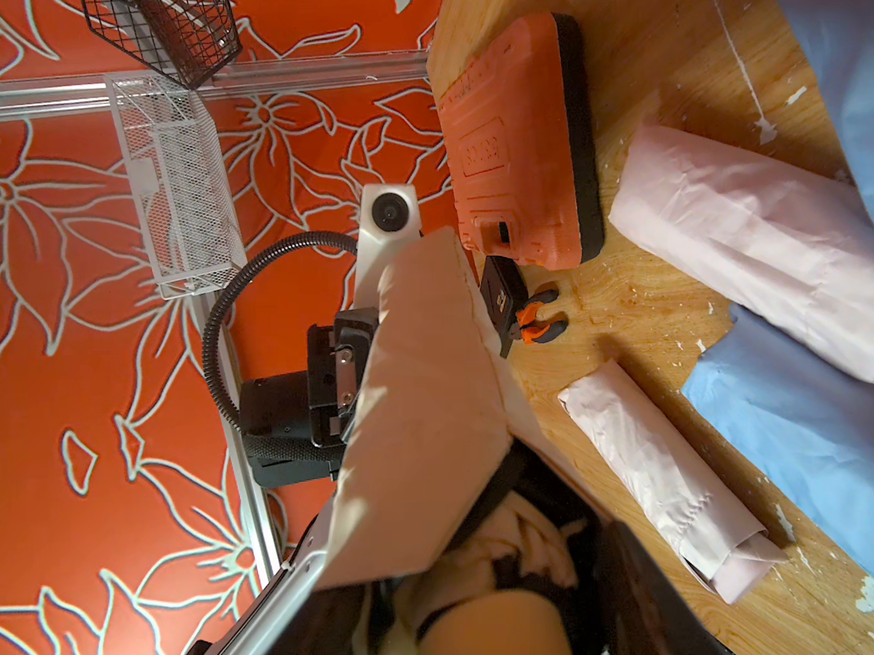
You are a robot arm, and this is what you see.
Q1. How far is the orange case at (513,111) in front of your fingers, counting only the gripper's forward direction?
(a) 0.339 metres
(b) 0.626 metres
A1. a

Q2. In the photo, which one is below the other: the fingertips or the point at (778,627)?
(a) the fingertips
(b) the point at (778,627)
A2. b

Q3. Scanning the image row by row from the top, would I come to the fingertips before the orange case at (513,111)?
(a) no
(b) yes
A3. a

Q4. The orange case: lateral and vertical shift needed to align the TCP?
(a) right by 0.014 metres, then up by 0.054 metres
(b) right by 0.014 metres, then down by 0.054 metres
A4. a

